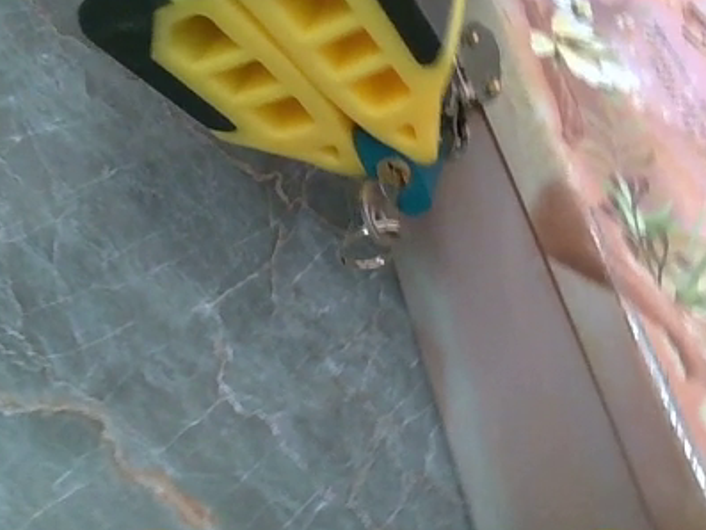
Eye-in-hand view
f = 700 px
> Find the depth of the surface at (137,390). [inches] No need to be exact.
7
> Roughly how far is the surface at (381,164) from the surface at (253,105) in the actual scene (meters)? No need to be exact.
0.03
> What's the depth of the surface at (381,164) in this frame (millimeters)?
152
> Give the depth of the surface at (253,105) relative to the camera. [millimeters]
136
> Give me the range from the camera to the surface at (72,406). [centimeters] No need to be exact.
17
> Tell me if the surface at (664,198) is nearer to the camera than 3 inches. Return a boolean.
false
